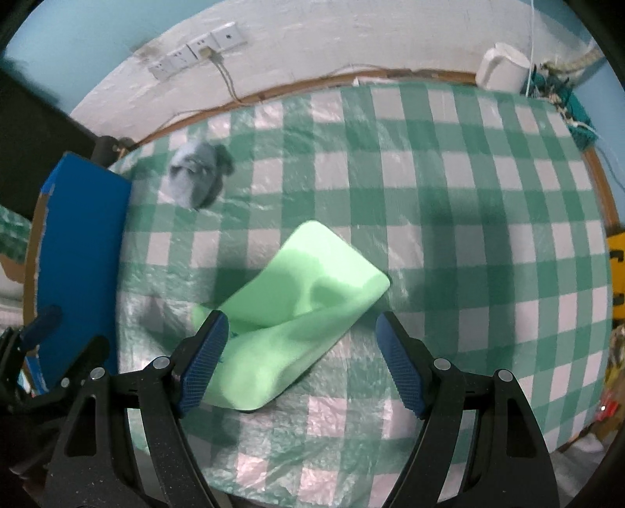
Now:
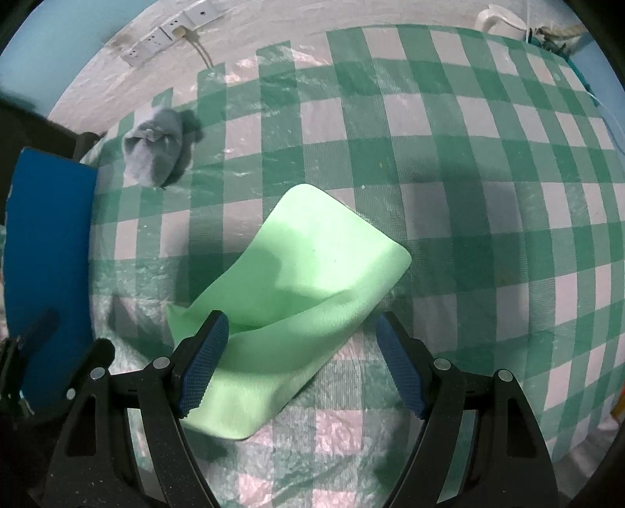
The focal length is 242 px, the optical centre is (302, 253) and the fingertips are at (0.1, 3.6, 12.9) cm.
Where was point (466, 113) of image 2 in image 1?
[448, 167]
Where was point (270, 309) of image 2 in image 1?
[281, 314]
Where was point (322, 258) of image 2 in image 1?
[323, 278]
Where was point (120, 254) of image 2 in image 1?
[152, 260]
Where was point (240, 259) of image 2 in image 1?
[259, 274]
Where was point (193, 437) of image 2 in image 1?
[201, 419]
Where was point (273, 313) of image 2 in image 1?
[283, 318]
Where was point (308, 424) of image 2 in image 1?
[303, 409]
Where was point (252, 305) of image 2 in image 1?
[267, 310]
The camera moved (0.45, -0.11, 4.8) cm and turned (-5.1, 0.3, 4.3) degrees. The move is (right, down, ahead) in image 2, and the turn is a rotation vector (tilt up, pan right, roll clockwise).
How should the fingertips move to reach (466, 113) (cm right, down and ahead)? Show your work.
In image 1: (448, 167)
Lens distortion: too large to triangulate
Depth by eye ≈ 12.3 cm
Right of the camera ≈ 11.9 cm
Down from the camera ≈ -10.2 cm
Offset = (right, down, depth) − fingertips = (11.9, -10.2, 12.3) − (0.1, 3.6, 12.9) = (11.8, -13.8, -0.6) cm
Between the fingers? no
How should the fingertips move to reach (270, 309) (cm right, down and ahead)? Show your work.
In image 1: (281, 314)
Lens distortion: small
Corrected for the turn = (281, 314) rotated by (5.1, -0.3, -4.3) degrees = (284, 293)
Shift in y = 293 − 309 = -16 px
Pixels from centre = 293 − 253 = 40 px
Depth = (focal length × move down − pixels from centre × move ahead) / shift = (242 × (-0.11) − 40 × 4.8) / (-16) = (-26.62 − 192) / (-16) = -218.62 / (-16) = 13.7 cm
Right of the camera = (x − centre x) × depth / focal length = (270 − 302) × 13.7 / 242 = -1.8 cm
Down from the camera = (y − centre y) × depth / focal length = (309 − 253) × 13.7 / 242 = 3.2 cm
Offset = (right, down, depth) − fingertips = (-1.8, 3.2, 13.7) − (0.1, 3.6, 12.9) = (-1.9, -0.4, 0.8) cm
Between the fingers? maybe
